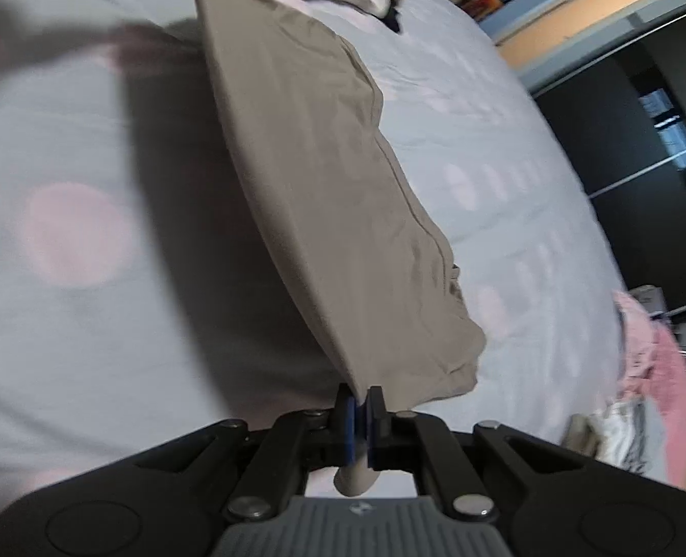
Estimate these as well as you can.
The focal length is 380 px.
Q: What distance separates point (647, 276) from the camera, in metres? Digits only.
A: 1.840
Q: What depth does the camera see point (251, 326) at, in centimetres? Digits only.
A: 23.6
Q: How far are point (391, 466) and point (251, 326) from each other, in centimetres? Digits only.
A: 16.3
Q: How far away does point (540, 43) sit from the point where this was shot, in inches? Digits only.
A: 116.1
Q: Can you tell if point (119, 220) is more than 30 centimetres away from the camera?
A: no
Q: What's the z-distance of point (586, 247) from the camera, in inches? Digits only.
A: 37.5
